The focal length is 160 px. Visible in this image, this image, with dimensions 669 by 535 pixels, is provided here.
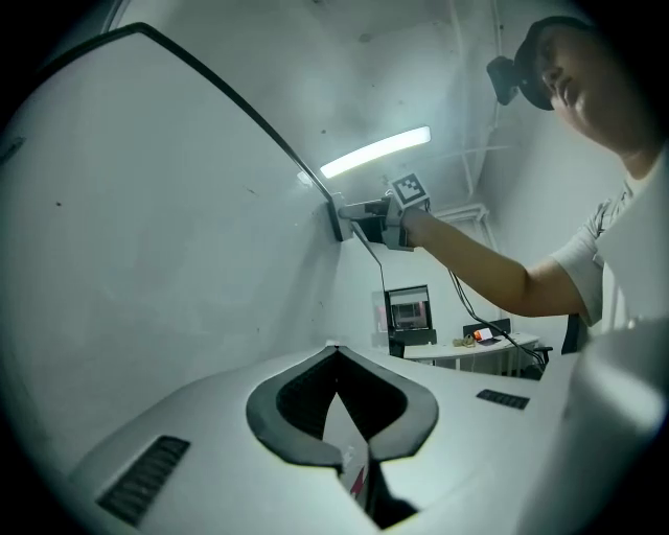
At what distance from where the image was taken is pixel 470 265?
24.8cm

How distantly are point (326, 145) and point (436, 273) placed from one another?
278.1 centimetres

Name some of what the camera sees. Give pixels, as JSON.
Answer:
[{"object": "whiteboard", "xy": [157, 208]}]

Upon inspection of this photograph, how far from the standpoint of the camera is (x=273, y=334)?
0.534ft

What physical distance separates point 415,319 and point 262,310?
3.093m

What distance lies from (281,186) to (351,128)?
2.412 meters

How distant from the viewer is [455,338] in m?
2.055

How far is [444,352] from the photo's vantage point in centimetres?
172.9

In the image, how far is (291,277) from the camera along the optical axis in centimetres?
21.0

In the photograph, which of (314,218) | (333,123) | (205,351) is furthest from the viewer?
(333,123)

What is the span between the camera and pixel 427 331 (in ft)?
7.517

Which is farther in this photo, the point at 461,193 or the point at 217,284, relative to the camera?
the point at 461,193

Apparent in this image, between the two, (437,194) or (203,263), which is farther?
(437,194)

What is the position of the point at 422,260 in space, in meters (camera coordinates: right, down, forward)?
(1.638, -0.117, 2.677)

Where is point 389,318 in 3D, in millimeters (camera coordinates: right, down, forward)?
(1067, 981, 2852)

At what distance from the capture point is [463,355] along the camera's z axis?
59.01 inches

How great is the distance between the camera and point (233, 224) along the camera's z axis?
0.141m

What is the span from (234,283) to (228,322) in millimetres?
36
